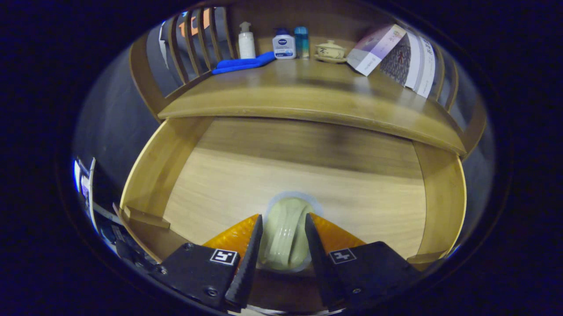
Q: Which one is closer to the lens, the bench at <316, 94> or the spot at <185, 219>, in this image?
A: bench at <316, 94>
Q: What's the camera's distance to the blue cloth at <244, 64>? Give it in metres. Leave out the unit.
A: 0.250
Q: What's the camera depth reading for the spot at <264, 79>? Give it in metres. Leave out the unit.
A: 0.188
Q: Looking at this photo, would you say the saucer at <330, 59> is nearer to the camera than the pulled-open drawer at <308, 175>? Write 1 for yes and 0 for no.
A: 0
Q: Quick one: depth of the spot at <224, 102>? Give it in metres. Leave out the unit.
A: 0.148
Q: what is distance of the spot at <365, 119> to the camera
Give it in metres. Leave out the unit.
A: 0.112
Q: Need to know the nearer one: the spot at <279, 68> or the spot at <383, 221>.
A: spot at <383, 221>
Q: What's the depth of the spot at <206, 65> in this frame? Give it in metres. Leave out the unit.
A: 0.236
